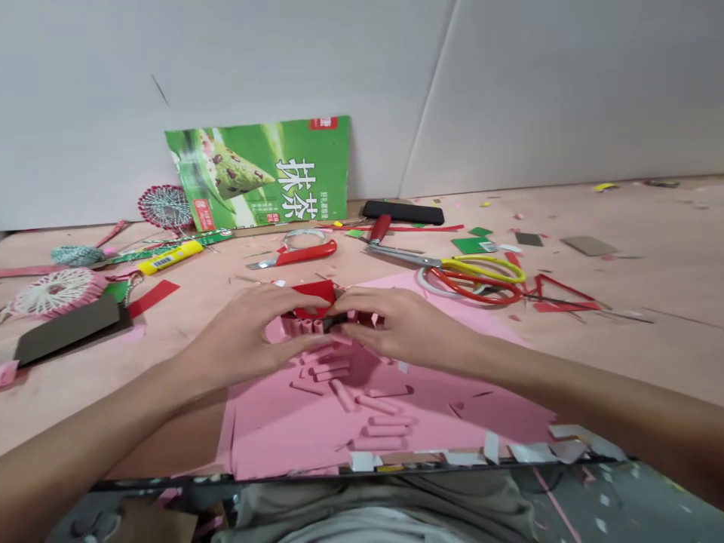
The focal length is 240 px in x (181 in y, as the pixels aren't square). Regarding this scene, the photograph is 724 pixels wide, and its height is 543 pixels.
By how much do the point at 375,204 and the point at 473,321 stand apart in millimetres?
372

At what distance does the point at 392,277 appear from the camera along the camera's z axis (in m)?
0.40

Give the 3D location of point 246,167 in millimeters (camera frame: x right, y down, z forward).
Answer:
(-219, -264, 417)

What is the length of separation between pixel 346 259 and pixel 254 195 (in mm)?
261

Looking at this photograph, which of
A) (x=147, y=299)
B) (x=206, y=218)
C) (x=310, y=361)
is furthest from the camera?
(x=206, y=218)

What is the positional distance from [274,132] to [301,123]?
51 mm

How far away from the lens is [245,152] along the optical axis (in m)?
0.40

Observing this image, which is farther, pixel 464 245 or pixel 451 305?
pixel 464 245

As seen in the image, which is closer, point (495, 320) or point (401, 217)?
point (495, 320)

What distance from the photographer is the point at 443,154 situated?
52.0 cm

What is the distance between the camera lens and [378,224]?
493 millimetres

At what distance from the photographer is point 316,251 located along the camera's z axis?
43.2 centimetres

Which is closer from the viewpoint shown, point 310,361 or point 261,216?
point 310,361

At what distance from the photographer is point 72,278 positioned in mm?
306

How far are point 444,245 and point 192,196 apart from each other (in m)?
0.50

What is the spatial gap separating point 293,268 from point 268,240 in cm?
11.7

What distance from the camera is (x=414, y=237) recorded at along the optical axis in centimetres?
49.6

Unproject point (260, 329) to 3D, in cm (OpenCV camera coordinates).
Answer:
(-8.4, 6.4, 18.5)

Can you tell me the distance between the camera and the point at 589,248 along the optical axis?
50.3cm

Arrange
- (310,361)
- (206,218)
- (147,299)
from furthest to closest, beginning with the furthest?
1. (206,218)
2. (147,299)
3. (310,361)

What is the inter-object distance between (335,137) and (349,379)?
1.654ft

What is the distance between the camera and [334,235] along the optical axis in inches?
18.81

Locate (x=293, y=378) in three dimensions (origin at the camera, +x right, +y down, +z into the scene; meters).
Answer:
(-0.076, 0.158, 0.255)
